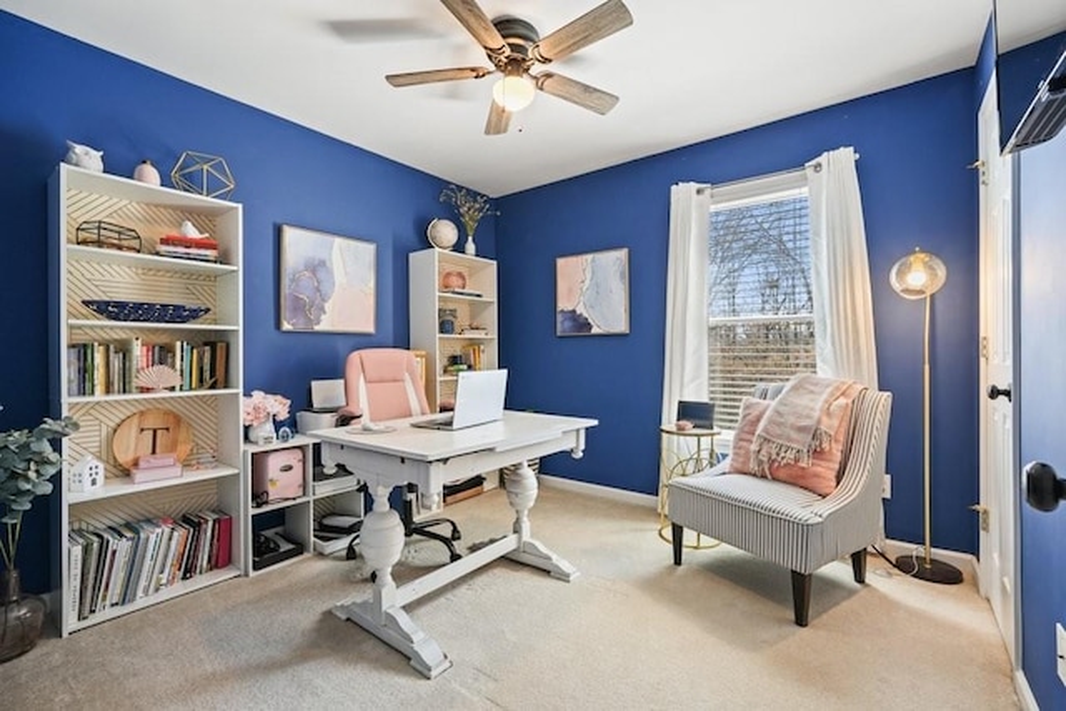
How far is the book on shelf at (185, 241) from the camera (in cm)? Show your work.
Edge pixels: (159, 239), (218, 243)
Real size ~ 28.7 cm
Apparent size = sqrt((218 - 159)**2 + (243 - 239)**2) = 59 px
Focal length ~ 480 px
Distance = focal length * real size / apparent size = 480 * 28.7 / 59 = 233.5 cm
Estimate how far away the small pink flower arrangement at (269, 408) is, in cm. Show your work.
Edge pixels: (242, 409), (290, 408)
Real size ~ 26.0 cm
Apparent size = sqrt((290 - 242)**2 + (409 - 408)**2) = 48 px
Distance = focal length * real size / apparent size = 480 * 26.0 / 48 = 260.0 cm
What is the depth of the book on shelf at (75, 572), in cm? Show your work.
Edge pixels: (74, 534), (74, 622)
Real size ~ 35.7 cm
Apparent size = 622 - 534 = 88 px
Distance = focal length * real size / apparent size = 480 * 35.7 / 88 = 194.7 cm
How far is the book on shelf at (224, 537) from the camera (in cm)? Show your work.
Edge pixels: (225, 514), (222, 568)
Real size ~ 27.5 cm
Apparent size = sqrt((225 - 222)**2 + (568 - 514)**2) = 54 px
Distance = focal length * real size / apparent size = 480 * 27.5 / 54 = 244.4 cm
